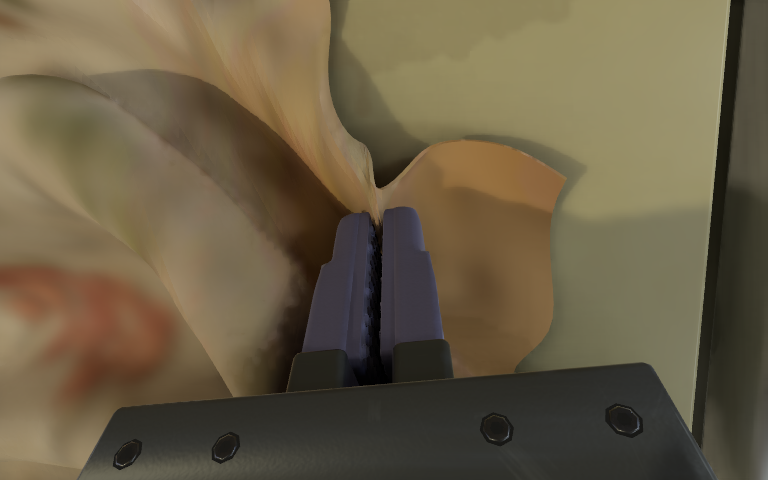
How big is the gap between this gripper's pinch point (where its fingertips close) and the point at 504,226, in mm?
43

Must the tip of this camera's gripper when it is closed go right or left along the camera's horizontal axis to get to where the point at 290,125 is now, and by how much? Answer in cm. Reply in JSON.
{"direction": "left", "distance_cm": 3.0}

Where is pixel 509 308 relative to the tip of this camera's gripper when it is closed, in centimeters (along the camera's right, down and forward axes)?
(4.3, 1.9, 0.4)

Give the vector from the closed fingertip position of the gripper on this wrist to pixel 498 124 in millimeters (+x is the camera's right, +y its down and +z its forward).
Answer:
(39, -45, 3)

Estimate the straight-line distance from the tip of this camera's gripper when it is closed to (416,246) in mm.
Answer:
30

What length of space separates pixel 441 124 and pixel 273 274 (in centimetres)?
7.7

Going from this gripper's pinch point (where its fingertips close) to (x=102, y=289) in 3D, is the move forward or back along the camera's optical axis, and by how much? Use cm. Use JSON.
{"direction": "forward", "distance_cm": 2.6}

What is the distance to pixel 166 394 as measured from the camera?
0.458 feet

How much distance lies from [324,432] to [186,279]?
0.056m

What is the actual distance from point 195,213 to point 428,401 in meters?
0.075

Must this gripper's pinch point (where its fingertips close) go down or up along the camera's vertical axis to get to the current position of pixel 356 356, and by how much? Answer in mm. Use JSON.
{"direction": "down", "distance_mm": 20}

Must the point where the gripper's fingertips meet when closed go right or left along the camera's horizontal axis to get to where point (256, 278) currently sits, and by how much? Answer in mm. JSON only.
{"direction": "left", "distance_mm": 35}

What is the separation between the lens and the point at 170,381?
0.475 ft

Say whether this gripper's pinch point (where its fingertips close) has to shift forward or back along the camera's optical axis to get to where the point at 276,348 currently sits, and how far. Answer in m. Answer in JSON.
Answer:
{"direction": "back", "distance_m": 0.028}

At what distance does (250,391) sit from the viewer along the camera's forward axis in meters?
0.102

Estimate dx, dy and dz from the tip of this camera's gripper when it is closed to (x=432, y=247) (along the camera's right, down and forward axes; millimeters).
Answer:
(16, -2, 8)

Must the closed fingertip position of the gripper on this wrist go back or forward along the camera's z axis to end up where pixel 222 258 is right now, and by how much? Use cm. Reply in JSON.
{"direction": "back", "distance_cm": 3.1}

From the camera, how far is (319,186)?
0.133 m

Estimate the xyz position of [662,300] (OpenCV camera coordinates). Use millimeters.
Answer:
(99, 21, 137)

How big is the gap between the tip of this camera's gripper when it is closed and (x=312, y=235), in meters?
0.031
